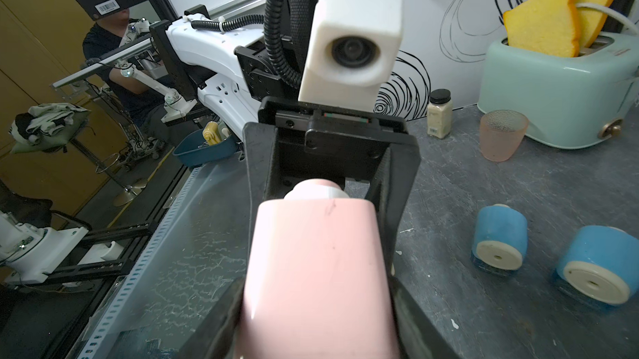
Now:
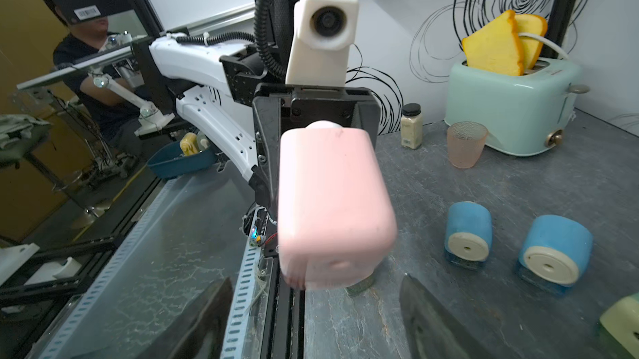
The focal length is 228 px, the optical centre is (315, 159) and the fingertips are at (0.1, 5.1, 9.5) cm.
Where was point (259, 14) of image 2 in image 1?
[271, 11]
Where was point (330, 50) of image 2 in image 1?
[354, 85]
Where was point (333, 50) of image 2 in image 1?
[359, 86]
